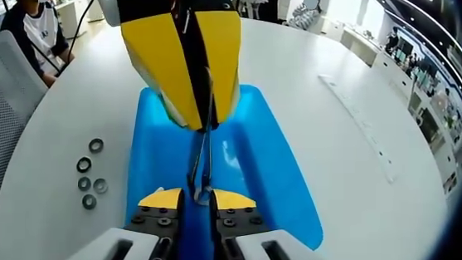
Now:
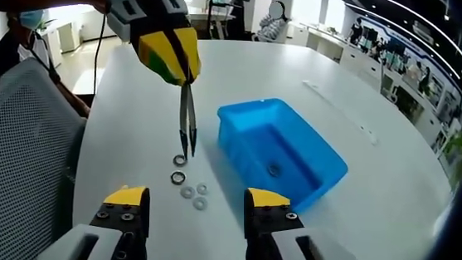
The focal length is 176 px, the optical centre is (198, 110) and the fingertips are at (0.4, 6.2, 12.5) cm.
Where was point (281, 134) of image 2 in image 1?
[247, 136]
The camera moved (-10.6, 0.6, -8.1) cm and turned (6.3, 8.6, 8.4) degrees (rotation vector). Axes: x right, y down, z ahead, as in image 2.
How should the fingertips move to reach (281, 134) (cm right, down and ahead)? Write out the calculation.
Match in image 1: (247, 136)
Lens distortion: too large to triangulate
Estimated depth ≈ 27.0 cm
Right of the camera ≈ 13.9 cm
Down from the camera ≈ 3.9 cm
Offset = (right, down, depth) − fingertips = (13.9, 3.9, 27.0) − (0.4, 6.2, 12.5) = (13.5, -2.3, 14.5) cm
If I closed now, would that point be between the fingertips? no
